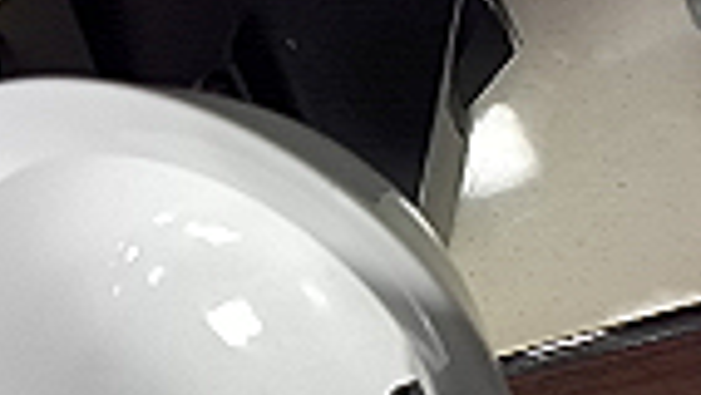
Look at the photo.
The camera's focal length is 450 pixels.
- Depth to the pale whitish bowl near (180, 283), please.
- From where the picture was taken, the pale whitish bowl near (180, 283) is about 6.0 in away.
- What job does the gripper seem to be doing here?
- Unclear, perhaps handling a white bowl
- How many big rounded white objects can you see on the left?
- Just one
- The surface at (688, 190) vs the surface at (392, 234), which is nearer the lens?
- In the depth comparison of the surface at (688, 190) and the surface at (392, 234), the closer one is the surface at (392, 234).
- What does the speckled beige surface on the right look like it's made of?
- It looks like polished stone or a similar speckled composite.
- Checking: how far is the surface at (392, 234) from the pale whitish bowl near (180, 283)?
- Going straight from the surface at (392, 234) to the pale whitish bowl near (180, 283) covers 3.6 in.
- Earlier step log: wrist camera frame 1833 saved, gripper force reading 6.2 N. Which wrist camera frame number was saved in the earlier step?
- Frame 1833
